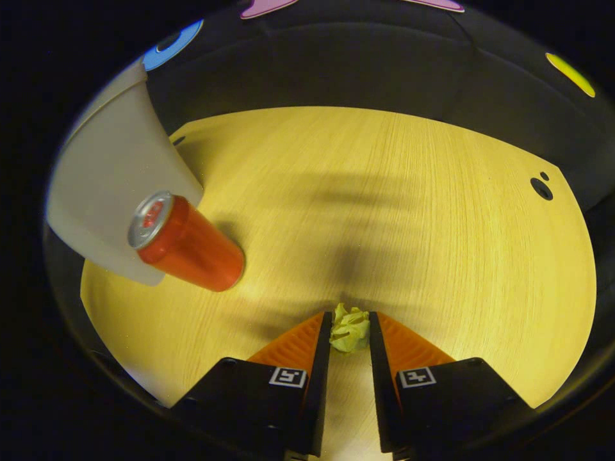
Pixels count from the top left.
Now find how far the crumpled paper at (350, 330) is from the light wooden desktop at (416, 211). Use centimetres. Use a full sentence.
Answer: The Euclidean distance from the light wooden desktop at (416, 211) to the crumpled paper at (350, 330) measures 14.9 cm.
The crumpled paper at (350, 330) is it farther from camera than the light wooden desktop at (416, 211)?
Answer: No.
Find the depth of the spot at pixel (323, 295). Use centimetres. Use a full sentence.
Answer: Looking through the camera, the spot at pixel (323, 295) is about 17.2 cm away.
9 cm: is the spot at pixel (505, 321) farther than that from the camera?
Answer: Yes.
